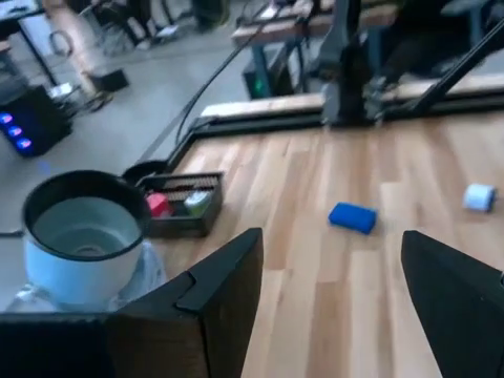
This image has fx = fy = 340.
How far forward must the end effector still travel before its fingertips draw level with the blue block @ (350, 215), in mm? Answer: The blue block @ (350, 215) is 343 millimeters ahead.
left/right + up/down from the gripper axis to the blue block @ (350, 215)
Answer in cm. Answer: The gripper should go 5.3 centimeters right and 14.0 centimeters down.
